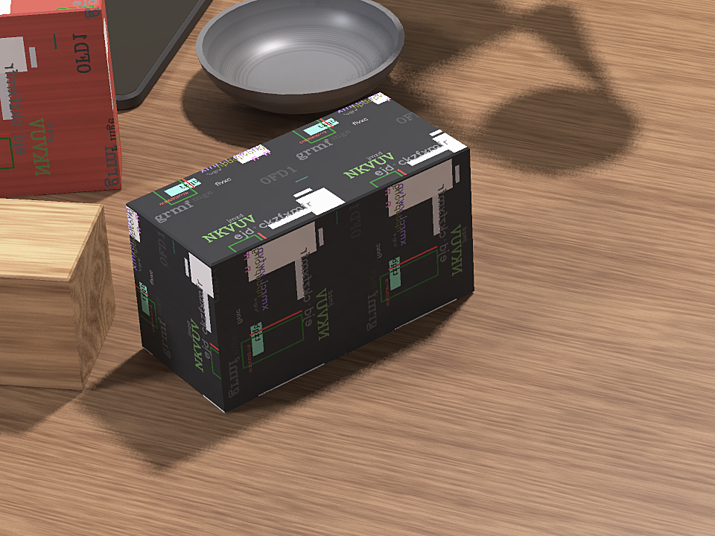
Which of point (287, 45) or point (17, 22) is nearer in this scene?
point (17, 22)

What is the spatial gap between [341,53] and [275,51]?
3.2 centimetres

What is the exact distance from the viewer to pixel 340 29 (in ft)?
4.47

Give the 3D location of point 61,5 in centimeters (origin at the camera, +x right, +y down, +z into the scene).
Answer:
(-12.8, -11.3, 122.5)

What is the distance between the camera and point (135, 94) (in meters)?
1.33

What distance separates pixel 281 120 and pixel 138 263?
0.19 metres

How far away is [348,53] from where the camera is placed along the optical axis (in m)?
1.35

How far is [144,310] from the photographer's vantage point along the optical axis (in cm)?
115.7

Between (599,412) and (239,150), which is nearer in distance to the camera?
(599,412)

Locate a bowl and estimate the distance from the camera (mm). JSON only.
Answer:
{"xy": [300, 52], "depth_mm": 1360}

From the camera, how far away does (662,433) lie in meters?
1.11

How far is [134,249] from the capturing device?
1.14 metres

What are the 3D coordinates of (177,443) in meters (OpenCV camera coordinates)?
(-0.071, 0.069, 1.120)

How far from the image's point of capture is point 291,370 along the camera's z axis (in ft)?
3.76

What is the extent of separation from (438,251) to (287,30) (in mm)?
234

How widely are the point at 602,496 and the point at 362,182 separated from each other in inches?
6.37

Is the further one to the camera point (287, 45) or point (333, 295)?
point (287, 45)

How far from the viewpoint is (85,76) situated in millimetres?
1240
